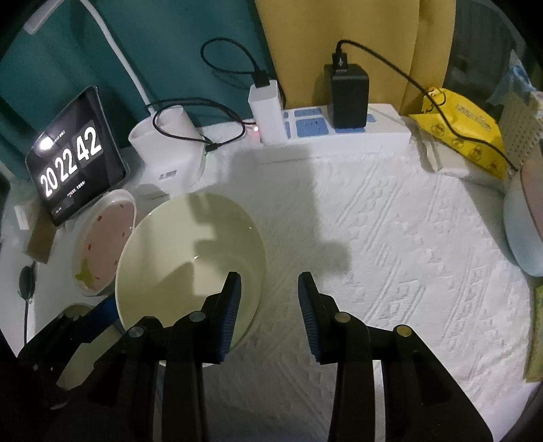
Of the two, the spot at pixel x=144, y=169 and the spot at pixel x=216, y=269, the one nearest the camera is the spot at pixel x=216, y=269.
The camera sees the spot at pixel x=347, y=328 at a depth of 6.9 cm.
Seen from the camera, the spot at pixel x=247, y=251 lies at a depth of 16.4 cm.
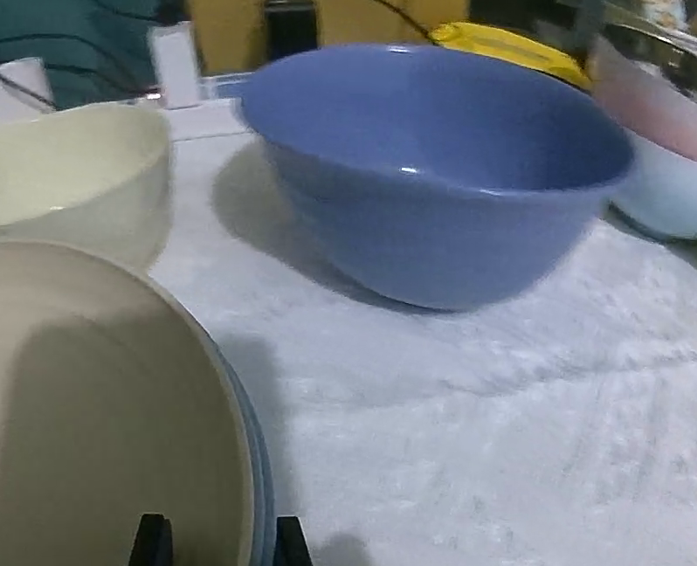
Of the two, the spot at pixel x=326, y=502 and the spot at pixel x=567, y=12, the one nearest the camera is the spot at pixel x=326, y=502.
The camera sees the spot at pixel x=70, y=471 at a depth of 13.3 cm.
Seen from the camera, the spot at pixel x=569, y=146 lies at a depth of 23.9 cm.
